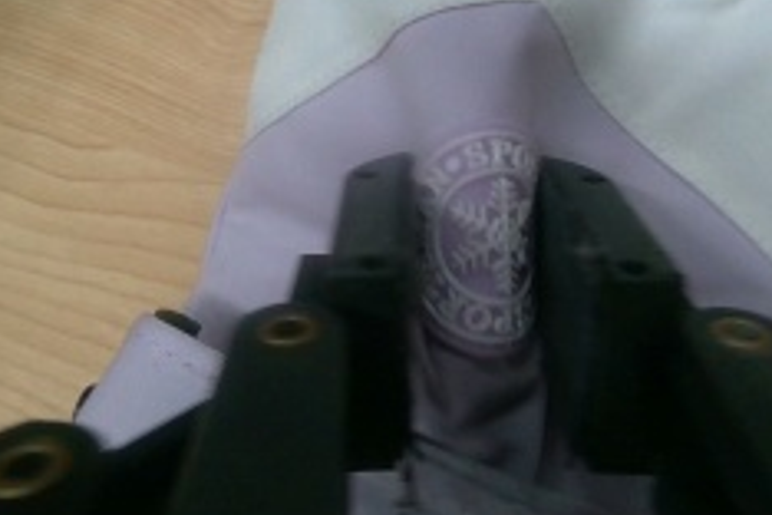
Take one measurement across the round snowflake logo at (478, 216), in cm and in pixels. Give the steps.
Actual size ≈ 2.8 cm
Opposite edges: (478, 137), (478, 341)
Apparent size = 341 - 137 = 204 px
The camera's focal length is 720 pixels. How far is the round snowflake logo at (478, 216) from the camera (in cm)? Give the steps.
Depth = focal length × actual size / apparent size = 720 × 2.8 / 204 = 9.9 cm
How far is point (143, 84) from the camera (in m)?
0.209
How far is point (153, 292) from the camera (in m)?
0.180
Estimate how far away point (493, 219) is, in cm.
9.5
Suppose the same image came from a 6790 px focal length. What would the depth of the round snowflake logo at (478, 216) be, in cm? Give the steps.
Depth = focal length × actual size / apparent size = 6790 × 2.8 / 204 = 93.2 cm
